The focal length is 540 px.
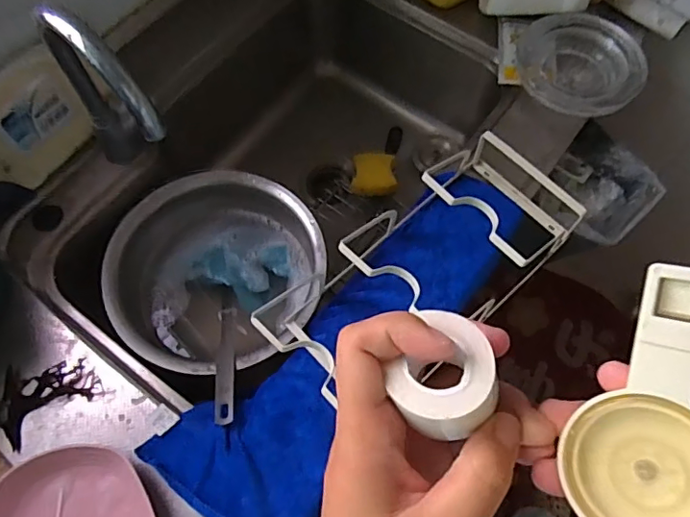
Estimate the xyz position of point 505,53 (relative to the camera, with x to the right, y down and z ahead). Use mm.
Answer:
(244, -312, 815)

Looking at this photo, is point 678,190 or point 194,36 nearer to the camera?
point 194,36

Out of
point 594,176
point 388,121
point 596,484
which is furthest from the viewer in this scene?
point 388,121

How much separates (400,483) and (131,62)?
0.756 meters

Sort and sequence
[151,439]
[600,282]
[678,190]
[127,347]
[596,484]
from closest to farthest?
[596,484]
[151,439]
[127,347]
[678,190]
[600,282]

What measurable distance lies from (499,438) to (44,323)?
1.985 ft

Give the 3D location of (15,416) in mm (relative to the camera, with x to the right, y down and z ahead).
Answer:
(-366, 176, 597)

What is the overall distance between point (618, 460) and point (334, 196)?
2.464 feet

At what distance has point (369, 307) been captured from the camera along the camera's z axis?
2.122 ft

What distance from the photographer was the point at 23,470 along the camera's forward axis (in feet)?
1.780

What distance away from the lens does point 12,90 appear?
0.631 metres

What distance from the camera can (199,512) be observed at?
557 mm

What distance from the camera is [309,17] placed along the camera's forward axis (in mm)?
926

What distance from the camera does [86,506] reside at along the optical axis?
55.0 cm

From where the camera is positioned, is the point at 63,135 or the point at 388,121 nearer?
the point at 63,135

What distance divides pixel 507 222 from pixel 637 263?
2.886ft

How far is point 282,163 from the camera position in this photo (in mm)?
983

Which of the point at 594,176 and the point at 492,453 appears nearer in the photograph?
the point at 492,453

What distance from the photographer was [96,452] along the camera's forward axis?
22.13 inches

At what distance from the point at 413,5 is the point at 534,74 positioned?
26.2 cm

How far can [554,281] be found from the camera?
60.31 inches

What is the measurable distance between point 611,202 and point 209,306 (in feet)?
2.075

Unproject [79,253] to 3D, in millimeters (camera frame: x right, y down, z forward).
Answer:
(-351, -7, 709)
